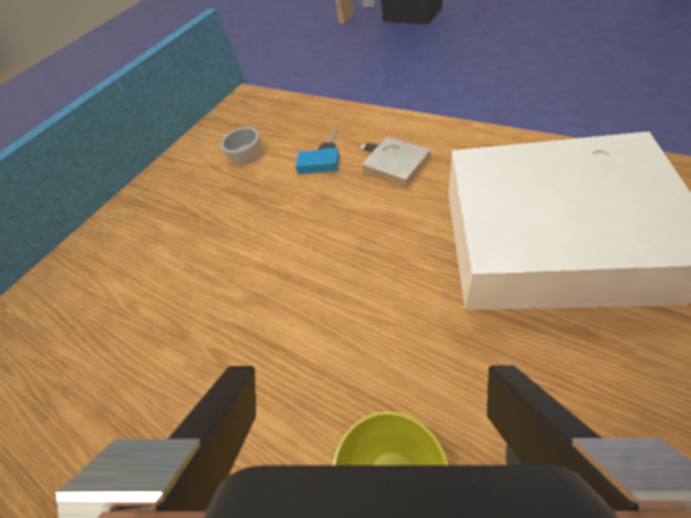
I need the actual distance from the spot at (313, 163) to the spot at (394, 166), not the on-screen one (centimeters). 11.5
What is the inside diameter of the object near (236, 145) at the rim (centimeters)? 5.3
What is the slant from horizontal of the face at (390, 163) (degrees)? 1
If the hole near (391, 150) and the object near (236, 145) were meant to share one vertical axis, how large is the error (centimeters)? 23.4
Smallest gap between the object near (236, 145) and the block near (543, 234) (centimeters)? 29.2
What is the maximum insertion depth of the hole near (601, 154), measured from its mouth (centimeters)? 0.4
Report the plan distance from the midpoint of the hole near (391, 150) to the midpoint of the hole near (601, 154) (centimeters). 23.3
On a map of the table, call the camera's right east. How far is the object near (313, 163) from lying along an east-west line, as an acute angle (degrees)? 4
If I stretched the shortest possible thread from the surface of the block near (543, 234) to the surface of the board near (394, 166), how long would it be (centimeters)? 5.2
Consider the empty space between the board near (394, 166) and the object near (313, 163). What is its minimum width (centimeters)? 3.7
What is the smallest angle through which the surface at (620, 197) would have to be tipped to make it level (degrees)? 0
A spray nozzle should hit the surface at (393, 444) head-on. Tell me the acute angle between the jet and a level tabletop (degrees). 48
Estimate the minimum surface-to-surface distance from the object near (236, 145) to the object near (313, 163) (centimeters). 6.8
